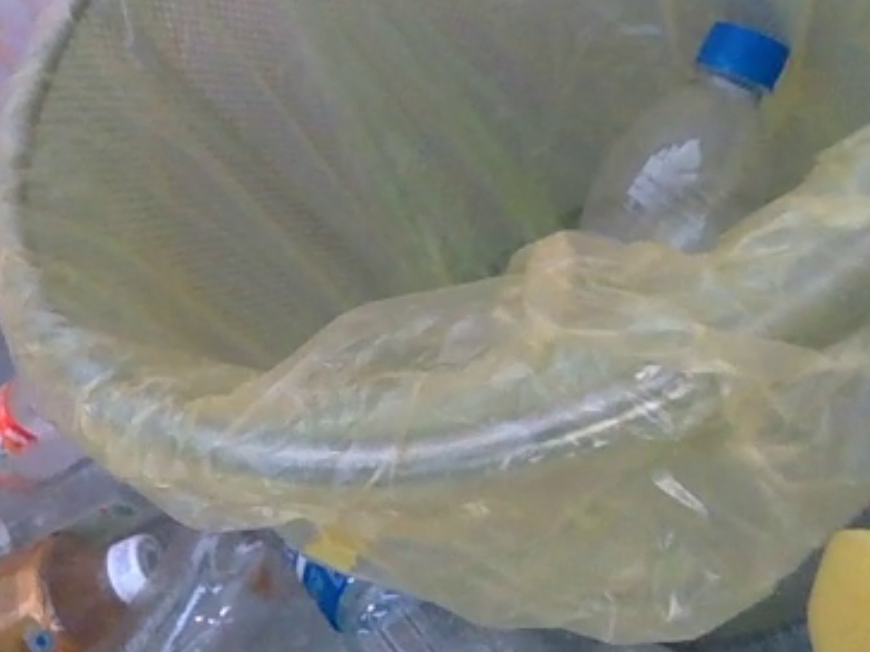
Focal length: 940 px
Q1. Before grasping, the arm should get the blue cap at 737,51 into the image centre. Should the camera yaw left or right?
A1. right

Q2. Where would you grab the blue-capped bottle at 689,168, its left or right side, to pull it in toward the middle of the image?
A2. left

